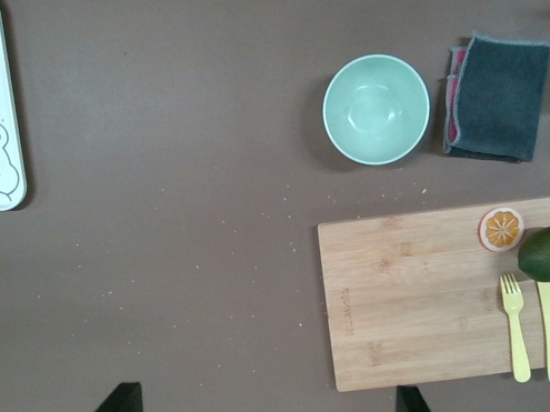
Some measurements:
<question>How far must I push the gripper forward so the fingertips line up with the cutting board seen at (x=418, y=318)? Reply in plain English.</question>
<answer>That'd be 403 millimeters.</answer>
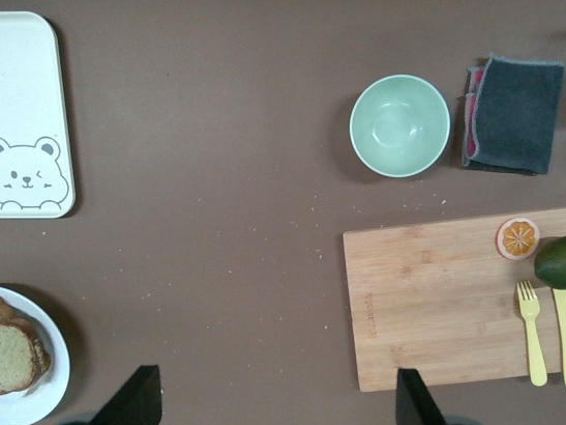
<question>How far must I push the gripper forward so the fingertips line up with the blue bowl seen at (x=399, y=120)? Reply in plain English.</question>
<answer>That'd be 374 millimeters.</answer>
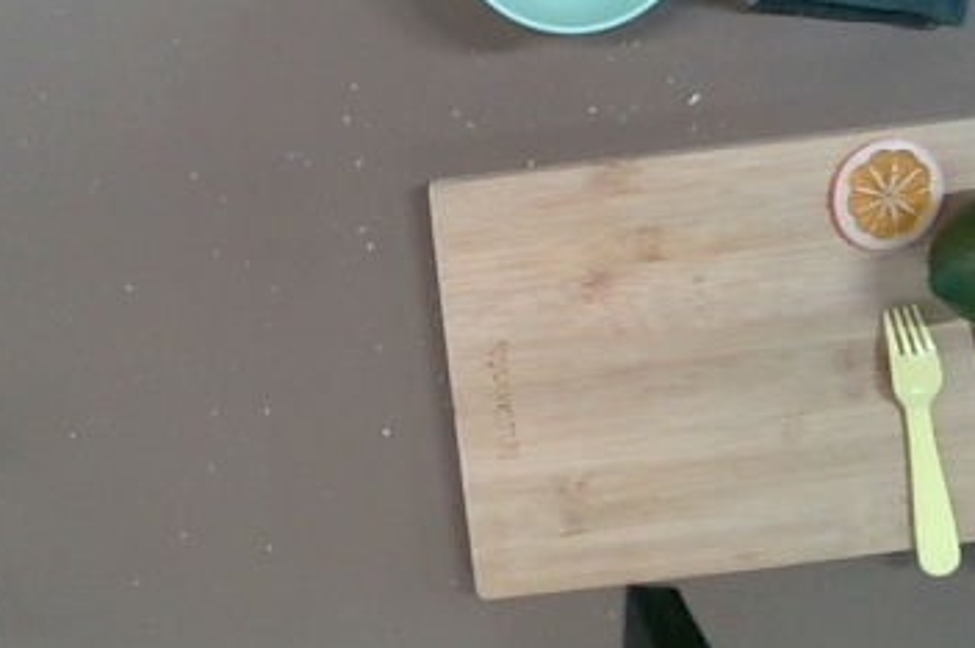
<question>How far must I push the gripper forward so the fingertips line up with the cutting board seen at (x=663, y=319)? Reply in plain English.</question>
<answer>That'd be 398 millimeters.</answer>
